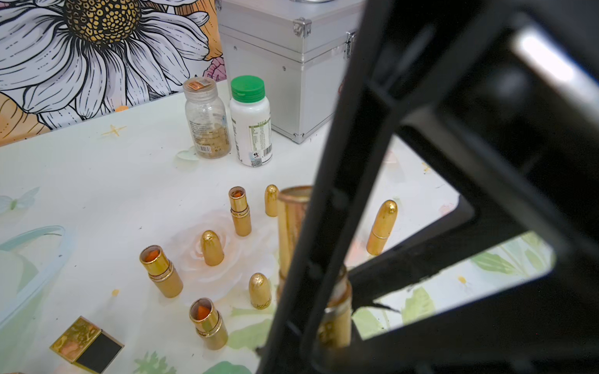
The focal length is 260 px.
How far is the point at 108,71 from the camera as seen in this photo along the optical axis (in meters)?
0.468

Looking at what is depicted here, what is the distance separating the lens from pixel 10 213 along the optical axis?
324 millimetres

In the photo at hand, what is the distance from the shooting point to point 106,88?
0.482m

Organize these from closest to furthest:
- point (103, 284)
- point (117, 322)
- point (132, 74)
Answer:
point (117, 322), point (103, 284), point (132, 74)

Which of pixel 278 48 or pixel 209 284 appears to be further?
pixel 278 48

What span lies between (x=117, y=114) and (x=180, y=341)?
15.43 inches

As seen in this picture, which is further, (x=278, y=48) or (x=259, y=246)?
(x=278, y=48)

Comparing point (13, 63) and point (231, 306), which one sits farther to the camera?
point (13, 63)

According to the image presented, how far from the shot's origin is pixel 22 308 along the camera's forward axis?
0.252 metres

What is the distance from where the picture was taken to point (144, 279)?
0.890 feet

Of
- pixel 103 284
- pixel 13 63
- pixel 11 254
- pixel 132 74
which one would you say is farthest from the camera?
pixel 132 74

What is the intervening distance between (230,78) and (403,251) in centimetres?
43.2

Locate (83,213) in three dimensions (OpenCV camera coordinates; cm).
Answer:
(-25.1, 3.0, 32.6)

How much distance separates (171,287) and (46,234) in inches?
6.73

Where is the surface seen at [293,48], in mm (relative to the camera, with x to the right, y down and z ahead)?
(-6, -165, 334)

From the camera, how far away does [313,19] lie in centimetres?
32.3

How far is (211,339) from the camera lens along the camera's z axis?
8.37 inches

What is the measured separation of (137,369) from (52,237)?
0.596ft

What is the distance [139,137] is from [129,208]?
14.1 centimetres

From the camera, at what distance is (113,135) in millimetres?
427

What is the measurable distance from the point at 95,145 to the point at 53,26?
0.164 meters

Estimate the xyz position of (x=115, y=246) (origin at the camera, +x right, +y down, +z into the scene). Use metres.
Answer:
(-0.196, 0.060, 0.296)

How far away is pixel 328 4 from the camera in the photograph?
14.68 inches
